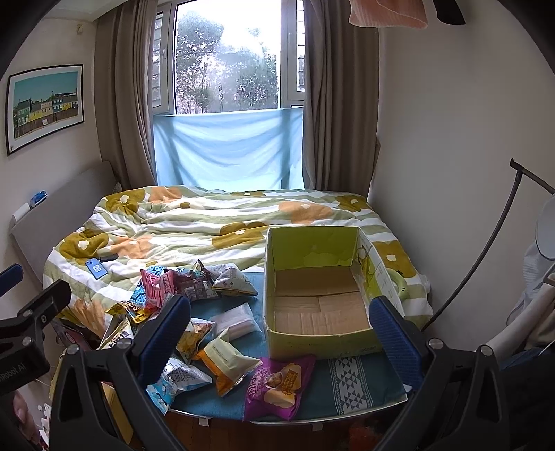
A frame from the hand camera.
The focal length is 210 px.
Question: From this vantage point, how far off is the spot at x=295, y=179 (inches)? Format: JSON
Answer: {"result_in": 67.8}

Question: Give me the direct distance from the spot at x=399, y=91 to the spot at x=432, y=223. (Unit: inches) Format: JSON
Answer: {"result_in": 32.1}

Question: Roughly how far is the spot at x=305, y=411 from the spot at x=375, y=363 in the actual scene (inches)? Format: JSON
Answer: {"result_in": 6.7}

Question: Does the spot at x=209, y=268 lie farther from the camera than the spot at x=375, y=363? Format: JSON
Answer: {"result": true}

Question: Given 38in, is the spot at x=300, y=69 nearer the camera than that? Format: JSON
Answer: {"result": false}

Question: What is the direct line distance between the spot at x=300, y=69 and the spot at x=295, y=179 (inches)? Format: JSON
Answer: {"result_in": 36.6}

